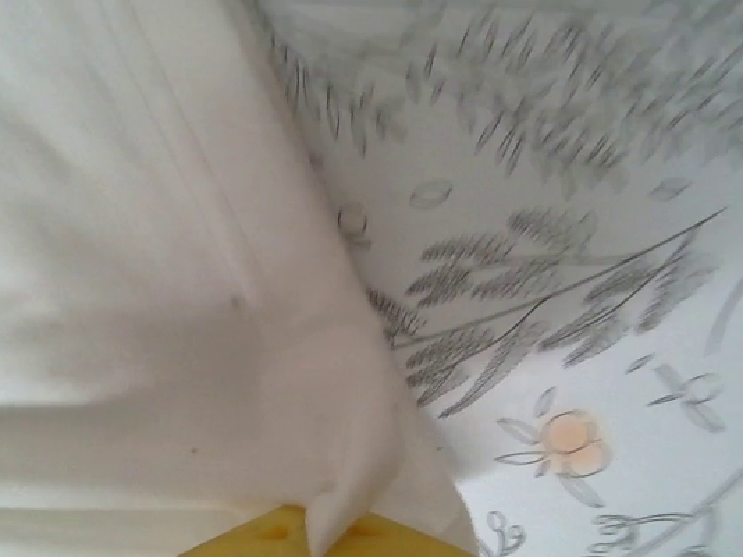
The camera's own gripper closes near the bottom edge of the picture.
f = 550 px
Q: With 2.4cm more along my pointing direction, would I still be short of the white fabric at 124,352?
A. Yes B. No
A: A
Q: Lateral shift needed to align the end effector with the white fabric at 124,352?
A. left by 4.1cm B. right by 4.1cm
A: A
